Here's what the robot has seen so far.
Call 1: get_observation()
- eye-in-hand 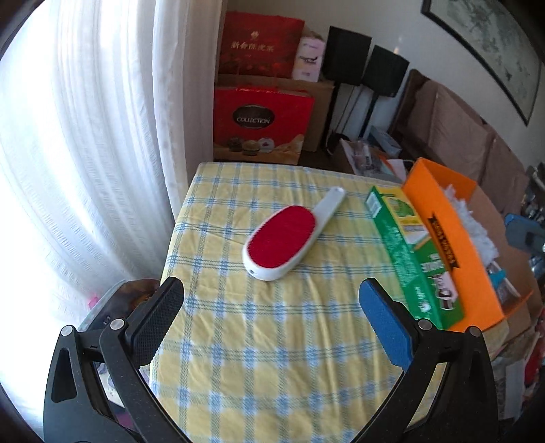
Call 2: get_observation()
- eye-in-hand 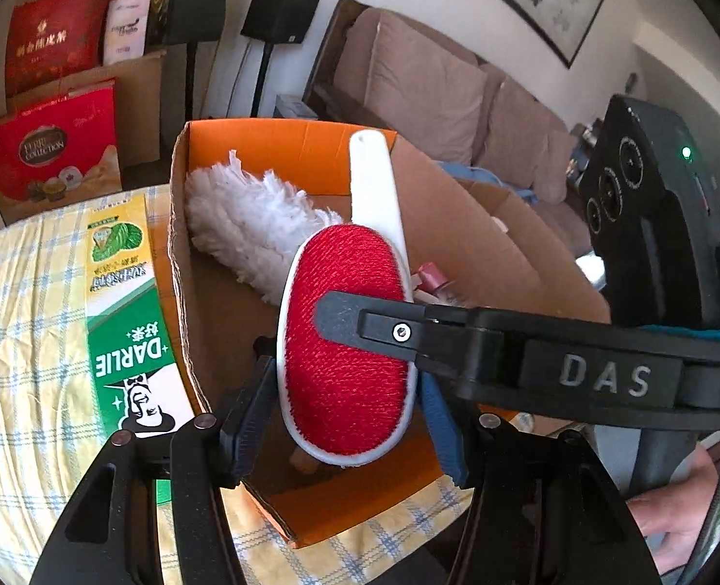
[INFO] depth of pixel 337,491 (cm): 12.1
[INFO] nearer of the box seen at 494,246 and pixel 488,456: pixel 488,456
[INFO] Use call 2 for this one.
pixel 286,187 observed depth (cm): 20.0
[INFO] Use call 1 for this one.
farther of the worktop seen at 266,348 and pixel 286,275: pixel 286,275
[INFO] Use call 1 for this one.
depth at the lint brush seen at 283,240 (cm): 21.6
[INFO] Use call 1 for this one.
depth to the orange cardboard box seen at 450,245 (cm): 20.7
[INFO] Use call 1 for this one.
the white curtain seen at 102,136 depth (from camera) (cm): 19.7
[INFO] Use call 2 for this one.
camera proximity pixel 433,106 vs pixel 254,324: pixel 254,324
